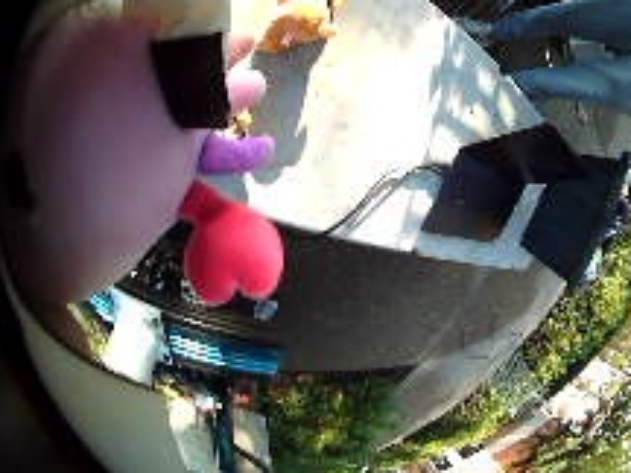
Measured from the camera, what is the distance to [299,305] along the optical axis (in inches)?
52.81

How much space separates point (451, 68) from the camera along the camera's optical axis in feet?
1.078

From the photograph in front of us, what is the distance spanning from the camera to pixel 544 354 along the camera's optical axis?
7.368 feet

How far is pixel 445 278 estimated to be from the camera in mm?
1379

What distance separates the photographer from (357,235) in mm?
544

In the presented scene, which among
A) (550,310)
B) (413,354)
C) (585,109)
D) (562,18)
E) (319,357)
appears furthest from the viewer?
(550,310)

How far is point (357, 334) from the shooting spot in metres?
1.548

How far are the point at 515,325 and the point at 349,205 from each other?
3.273 meters

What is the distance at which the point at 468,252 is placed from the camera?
63.1 cm

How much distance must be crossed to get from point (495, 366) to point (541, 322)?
44.24 inches

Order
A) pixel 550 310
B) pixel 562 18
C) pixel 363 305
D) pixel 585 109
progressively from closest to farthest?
pixel 562 18 → pixel 585 109 → pixel 363 305 → pixel 550 310

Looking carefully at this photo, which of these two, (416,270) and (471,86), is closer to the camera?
(471,86)

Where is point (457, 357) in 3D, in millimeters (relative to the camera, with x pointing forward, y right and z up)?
(2134, 1482, -1531)

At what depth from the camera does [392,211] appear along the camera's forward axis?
515 millimetres

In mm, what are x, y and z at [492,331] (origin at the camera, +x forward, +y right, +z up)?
(2009, 1908, -1267)

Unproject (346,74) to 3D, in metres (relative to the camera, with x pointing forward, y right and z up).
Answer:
(0.344, 0.039, 0.300)

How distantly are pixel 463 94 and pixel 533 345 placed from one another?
4552mm

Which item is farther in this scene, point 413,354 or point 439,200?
point 413,354

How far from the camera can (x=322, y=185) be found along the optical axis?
46.6cm

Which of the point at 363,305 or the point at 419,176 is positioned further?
the point at 363,305

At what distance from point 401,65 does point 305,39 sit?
8.03 inches

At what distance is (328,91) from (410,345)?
2.008 metres

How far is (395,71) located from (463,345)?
267.7cm
